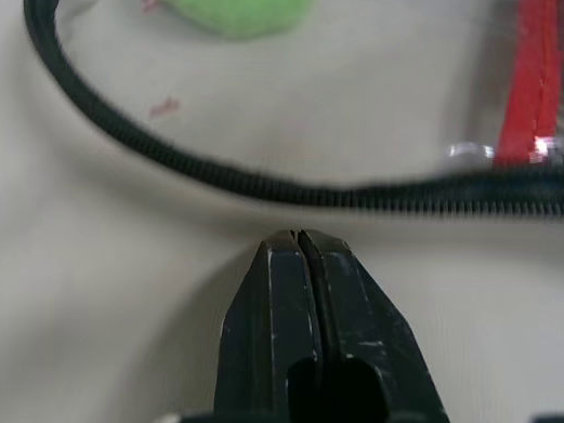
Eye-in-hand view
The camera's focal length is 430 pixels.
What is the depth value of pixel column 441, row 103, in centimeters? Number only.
12.4
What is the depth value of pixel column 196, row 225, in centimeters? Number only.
10.1
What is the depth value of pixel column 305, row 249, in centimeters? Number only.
8.0
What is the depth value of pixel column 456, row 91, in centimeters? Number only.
12.6
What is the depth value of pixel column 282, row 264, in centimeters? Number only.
7.3
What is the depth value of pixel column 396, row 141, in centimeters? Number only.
11.6
